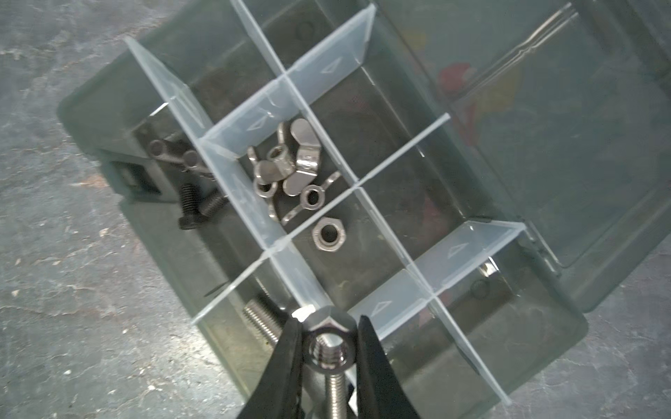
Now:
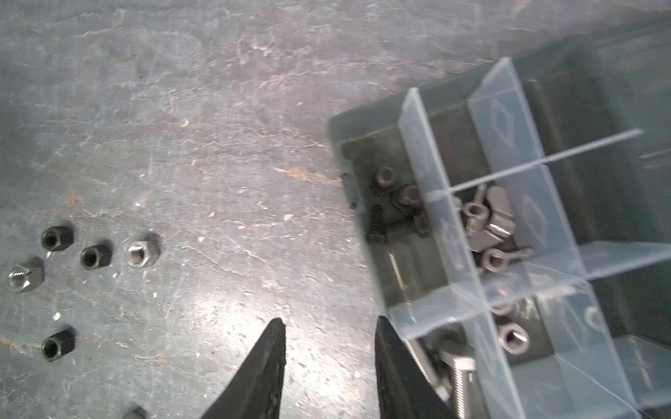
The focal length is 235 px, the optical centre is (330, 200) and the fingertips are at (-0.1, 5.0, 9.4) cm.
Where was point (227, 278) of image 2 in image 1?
[59, 323]
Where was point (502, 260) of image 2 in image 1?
[318, 194]
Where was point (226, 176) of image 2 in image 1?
[19, 213]
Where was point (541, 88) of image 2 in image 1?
out of view
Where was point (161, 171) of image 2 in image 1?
out of view
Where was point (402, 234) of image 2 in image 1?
[222, 204]
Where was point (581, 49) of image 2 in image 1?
out of view
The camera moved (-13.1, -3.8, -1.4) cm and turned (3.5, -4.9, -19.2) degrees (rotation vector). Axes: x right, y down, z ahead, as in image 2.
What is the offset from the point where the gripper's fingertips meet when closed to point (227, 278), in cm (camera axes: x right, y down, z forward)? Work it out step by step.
Match in image 1: (59, 323)
Lens distortion: small
Corrected for the turn = (59, 323) rotated by (-3.5, 4.9, 19.2) degrees = (72, 242)
Shift in x = 72 - 227 = -155 px
Pixels from centre = 72 - 330 = -258 px
Depth = (focal length * move right - pixels from centre * move ahead) / shift = (235 * (-13.1) - (-258) * (-1.4)) / (-155) = (-3078.5 - 361.2) / (-155) = -3439.7 / (-155) = 22.2 cm
Right of the camera ≈ -9.7 cm
Down from the camera ≈ 6.9 cm
Offset = (right, down, depth) - fingertips = (-9.7, 6.9, 22.2) - (-0.1, 5.0, 9.4) = (-9.6, 1.9, 12.8) cm
Is that point where the fingertips would close? no
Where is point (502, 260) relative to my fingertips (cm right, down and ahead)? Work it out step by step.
Match in image 1: (318, 194)
Lens distortion: small
Corrected for the turn = (318, 194) rotated by (-3.5, 4.9, 19.2) degrees = (338, 208)
Shift in x = 338 - 502 = -164 px
Pixels from centre = 338 - 330 = 8 px
Depth = (focal length * move right - pixels from centre * move ahead) / shift = (235 * (-13.1) - 8 * (-1.4)) / (-164) = (-3078.5 - (-11.2)) / (-164) = -3067.3 / (-164) = 18.7 cm
Right of the camera ≈ 13.7 cm
Down from the camera ≈ 4.5 cm
Offset = (right, down, depth) - fingertips = (13.7, 4.5, 18.7) - (-0.1, 5.0, 9.4) = (13.8, -0.5, 9.3) cm
Is that point where the fingertips would close? no
